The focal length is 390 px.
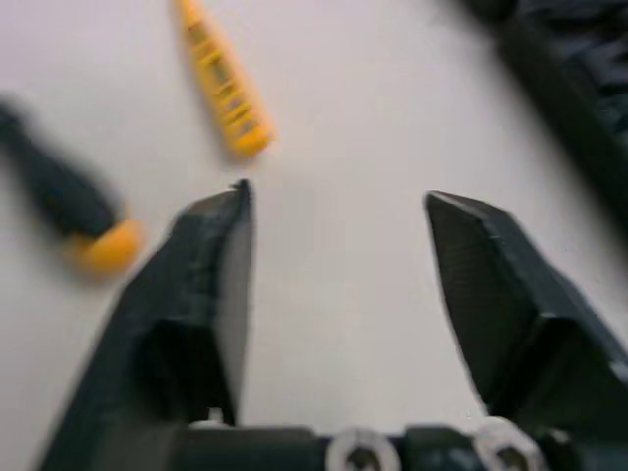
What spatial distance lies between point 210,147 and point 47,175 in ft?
0.209

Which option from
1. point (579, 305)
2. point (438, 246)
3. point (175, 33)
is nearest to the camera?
point (579, 305)

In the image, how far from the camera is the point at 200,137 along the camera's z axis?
17.2 cm

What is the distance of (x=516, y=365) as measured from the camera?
62 mm

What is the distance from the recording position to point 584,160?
21.1cm

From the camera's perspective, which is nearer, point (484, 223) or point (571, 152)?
point (484, 223)

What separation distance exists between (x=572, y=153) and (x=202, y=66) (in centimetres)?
20.7

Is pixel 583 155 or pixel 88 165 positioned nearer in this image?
pixel 88 165

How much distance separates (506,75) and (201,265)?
25.0cm

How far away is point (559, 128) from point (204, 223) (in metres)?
0.232

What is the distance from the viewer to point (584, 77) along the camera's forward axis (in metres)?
0.219

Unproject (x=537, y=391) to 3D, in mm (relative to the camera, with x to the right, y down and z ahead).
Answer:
(37, 26, 63)

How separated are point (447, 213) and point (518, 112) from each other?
0.177 m

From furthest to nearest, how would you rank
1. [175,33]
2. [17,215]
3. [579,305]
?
[175,33]
[17,215]
[579,305]

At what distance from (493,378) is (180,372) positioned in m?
0.053

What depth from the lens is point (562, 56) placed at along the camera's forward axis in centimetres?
22.8

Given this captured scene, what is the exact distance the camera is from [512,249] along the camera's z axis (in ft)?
0.214

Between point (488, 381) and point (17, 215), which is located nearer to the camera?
point (488, 381)

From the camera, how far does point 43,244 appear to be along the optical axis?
0.138 metres

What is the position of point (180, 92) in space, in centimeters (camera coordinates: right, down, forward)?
(-6.4, -6.8, 18.3)

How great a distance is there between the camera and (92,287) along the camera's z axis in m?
0.133

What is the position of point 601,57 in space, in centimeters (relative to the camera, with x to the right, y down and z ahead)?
(16.8, -10.4, 22.2)

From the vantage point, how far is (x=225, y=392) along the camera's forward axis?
6.4 cm
